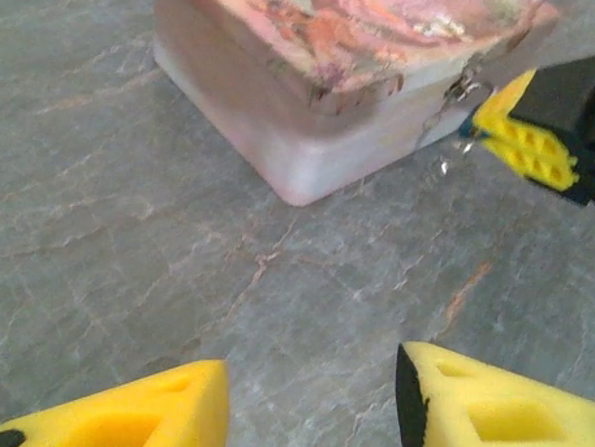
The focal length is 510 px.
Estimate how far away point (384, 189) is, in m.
0.328
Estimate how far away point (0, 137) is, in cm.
28.9
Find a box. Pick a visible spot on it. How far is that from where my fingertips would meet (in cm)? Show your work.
Where the fingertips would meet: pixel (311, 370), depth ≈ 9.4 cm
Box: pixel (332, 46), depth ≈ 27.0 cm
Forward = object depth - fingertip depth = 27.0 - 9.4 = 17.6 cm
Right of the fingertips ≈ 1.3 cm
Down from the fingertips ≈ -10.6 cm
Total distance = √(forward² + right² + down²) = √(17.6² + 1.3² + (-10.6)²) = 20.6 cm
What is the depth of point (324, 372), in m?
0.235
